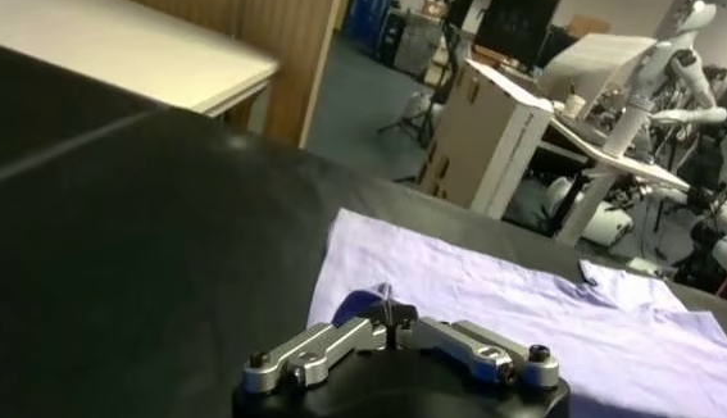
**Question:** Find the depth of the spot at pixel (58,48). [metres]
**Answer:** 0.692m.

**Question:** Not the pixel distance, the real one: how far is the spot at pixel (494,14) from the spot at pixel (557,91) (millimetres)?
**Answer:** 803mm.

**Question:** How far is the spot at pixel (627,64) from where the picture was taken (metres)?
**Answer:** 2.150m.

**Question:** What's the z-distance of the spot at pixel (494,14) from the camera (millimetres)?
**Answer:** 2069mm.

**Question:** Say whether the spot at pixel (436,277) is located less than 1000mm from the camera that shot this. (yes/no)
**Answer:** Yes.

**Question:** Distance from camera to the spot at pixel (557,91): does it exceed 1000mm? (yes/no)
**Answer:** Yes.

